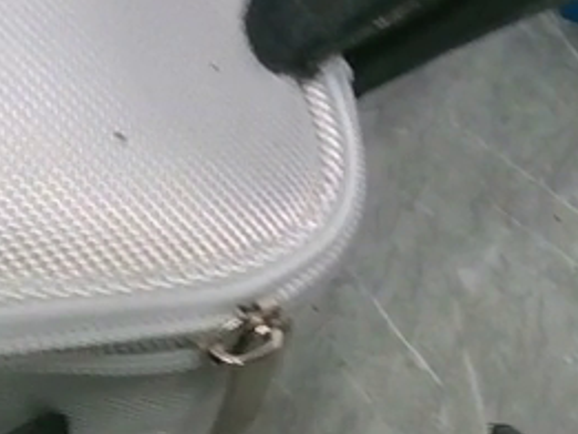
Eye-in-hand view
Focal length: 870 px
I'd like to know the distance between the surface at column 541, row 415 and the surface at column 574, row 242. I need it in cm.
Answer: 7
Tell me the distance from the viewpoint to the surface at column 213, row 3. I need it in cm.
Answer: 16
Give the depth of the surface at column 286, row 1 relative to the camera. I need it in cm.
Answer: 15
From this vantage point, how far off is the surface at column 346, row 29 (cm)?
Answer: 15
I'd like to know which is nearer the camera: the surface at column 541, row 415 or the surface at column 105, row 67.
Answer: surface at column 105, row 67
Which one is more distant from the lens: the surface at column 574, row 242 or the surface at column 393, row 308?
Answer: surface at column 574, row 242
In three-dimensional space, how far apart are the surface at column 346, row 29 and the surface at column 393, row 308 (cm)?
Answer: 12
